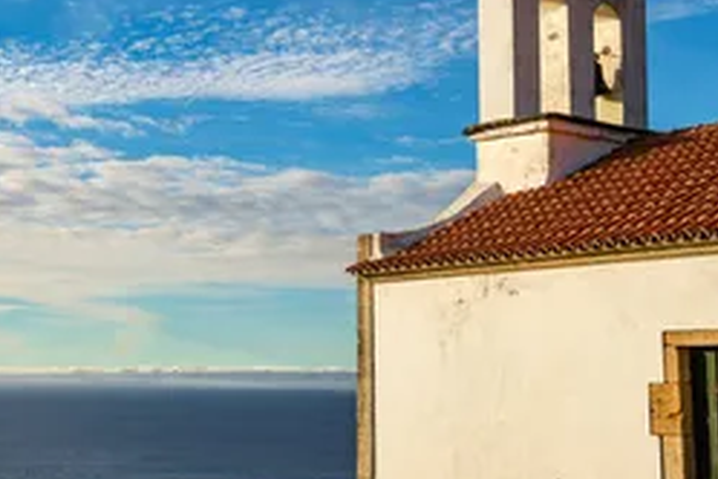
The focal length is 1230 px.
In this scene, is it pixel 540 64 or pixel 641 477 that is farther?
pixel 540 64

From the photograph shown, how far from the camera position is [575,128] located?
1868cm

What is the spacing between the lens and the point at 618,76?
65.2ft

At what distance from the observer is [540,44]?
62.7 feet

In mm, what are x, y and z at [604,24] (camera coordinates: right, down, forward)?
(3837, -3422, 20102)

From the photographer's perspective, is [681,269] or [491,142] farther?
[491,142]

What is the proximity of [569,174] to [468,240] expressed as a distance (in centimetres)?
272

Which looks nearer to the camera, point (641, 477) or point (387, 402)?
point (641, 477)

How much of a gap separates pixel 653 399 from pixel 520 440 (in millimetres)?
1906

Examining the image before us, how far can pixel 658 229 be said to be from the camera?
1399 centimetres

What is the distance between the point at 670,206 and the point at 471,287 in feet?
8.60

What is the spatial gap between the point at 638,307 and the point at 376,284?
4125 mm

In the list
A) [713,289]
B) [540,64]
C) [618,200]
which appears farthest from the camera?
[540,64]

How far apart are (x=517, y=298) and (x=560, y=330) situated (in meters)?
0.73

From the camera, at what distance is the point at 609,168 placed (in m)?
17.9

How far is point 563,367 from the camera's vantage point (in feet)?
48.5

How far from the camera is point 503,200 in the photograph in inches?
718

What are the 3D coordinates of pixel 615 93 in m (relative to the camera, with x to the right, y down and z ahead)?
(3.95, -2.29, 19.86)

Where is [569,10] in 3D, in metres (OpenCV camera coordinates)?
(3.13, -3.46, 19.00)

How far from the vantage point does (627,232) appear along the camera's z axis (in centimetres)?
1436

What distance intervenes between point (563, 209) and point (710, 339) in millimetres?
3508

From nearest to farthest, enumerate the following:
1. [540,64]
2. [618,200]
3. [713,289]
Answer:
[713,289], [618,200], [540,64]

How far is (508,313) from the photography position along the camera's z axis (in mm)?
15423
